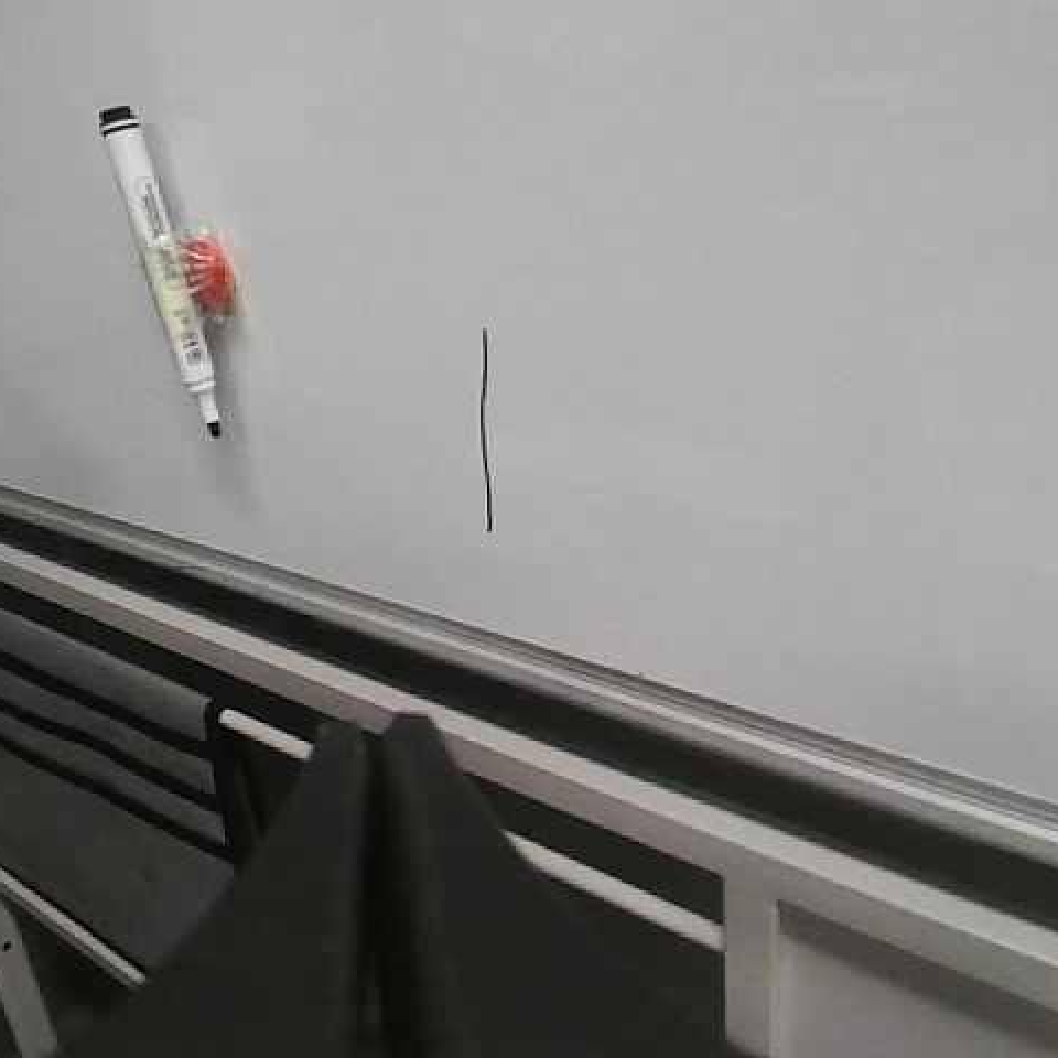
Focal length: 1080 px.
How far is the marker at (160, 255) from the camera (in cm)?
43.1
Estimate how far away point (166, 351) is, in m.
0.494
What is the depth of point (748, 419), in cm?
32.1
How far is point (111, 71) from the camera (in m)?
0.446
